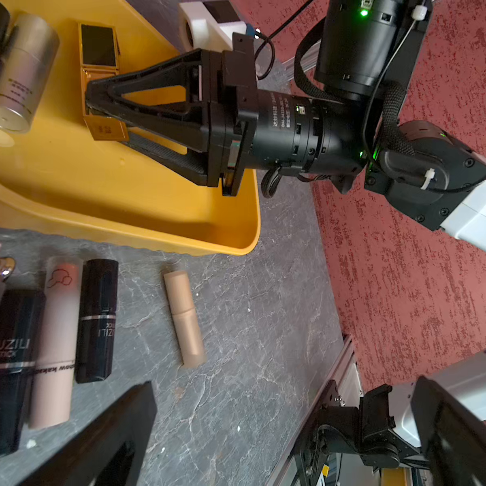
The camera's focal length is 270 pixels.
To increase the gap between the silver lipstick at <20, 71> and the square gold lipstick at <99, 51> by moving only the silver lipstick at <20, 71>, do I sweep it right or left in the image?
Left.
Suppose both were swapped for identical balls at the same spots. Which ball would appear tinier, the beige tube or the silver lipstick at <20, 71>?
The beige tube.
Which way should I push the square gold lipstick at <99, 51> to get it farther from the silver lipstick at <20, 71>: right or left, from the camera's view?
Right.
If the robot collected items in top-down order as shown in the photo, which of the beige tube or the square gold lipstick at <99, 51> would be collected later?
The beige tube.
